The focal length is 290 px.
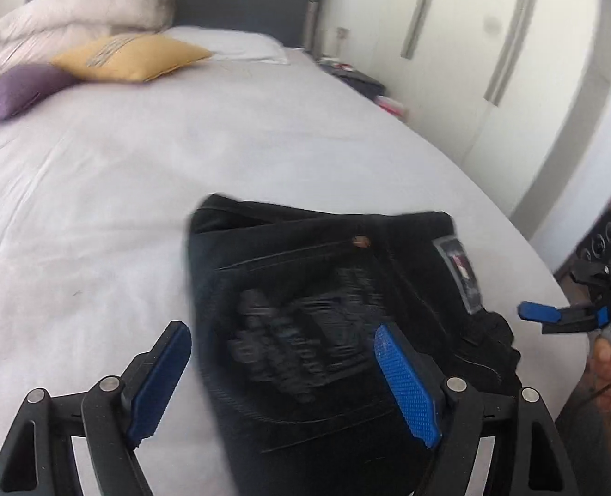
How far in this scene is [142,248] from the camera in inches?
7.69

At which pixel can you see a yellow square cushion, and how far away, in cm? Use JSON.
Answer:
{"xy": [129, 57], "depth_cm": 52.9}

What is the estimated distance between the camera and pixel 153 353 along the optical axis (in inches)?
3.07

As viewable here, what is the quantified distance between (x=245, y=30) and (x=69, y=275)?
188.6 cm

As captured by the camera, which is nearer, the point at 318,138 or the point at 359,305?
the point at 359,305

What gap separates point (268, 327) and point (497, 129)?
1.704 metres

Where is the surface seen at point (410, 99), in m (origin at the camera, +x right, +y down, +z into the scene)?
(0.760, -1.046, 1.733)

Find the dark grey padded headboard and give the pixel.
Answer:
[244,3]

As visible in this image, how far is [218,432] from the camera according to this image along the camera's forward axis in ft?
0.416

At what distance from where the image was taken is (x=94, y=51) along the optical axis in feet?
1.638

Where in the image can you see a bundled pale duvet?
[74, 17]

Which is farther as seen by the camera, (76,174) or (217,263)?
(76,174)

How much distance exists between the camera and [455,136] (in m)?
1.486

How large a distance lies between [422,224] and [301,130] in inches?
11.43

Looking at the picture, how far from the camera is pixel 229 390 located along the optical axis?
0.423 feet

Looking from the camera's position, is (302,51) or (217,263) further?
(302,51)

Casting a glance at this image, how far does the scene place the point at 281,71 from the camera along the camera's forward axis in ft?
2.917

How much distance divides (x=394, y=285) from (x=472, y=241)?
0.218 metres

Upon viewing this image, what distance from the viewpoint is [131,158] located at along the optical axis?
0.926 feet

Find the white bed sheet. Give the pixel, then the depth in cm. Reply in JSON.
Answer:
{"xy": [82, 229], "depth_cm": 18.9}

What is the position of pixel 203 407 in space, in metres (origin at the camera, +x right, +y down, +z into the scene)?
(-0.055, 0.088, 0.133)
